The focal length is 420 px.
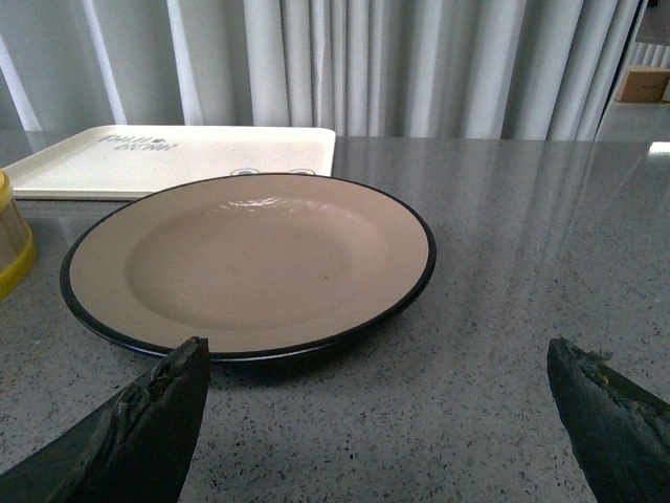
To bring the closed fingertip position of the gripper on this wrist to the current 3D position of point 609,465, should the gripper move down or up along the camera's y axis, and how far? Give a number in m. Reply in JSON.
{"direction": "down", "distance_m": 0.018}

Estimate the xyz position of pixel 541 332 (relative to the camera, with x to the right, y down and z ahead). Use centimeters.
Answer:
(13.1, 4.8, 26.3)

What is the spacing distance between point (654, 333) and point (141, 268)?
33.2cm

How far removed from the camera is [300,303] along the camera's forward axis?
264mm

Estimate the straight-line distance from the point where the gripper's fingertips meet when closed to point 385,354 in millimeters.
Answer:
149

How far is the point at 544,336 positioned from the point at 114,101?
0.708 metres

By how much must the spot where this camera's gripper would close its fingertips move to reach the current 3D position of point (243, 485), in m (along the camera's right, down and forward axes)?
(-0.047, 0.075, 0.076)

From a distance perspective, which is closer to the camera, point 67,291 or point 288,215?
point 67,291

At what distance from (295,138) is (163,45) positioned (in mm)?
260

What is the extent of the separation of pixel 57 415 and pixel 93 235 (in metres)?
0.113

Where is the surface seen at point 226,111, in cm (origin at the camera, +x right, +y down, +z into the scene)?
(-17.9, -23.9, 68.3)

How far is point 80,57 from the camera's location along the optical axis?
0.672m

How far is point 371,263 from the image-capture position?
0.275 m

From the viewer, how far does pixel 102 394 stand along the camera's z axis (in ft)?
0.717

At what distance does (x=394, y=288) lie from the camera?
0.753 feet

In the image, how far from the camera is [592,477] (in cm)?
8.5

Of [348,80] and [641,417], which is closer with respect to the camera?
[641,417]

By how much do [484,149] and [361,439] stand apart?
21.10 inches

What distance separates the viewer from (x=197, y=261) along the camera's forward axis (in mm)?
298

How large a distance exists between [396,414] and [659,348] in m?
0.174

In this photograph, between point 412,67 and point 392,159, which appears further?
point 412,67

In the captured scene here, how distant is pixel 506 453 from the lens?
7.47 inches

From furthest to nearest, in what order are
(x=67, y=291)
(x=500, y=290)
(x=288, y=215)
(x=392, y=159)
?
(x=392, y=159) > (x=288, y=215) > (x=500, y=290) > (x=67, y=291)

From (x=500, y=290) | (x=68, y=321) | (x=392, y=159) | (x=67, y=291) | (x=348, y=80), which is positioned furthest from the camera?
(x=348, y=80)

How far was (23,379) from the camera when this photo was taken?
227 millimetres

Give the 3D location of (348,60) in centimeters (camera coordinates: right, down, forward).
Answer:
(1.9, -29.5, 62.3)

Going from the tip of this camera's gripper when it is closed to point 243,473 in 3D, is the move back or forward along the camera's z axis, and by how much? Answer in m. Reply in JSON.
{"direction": "forward", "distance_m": 0.081}
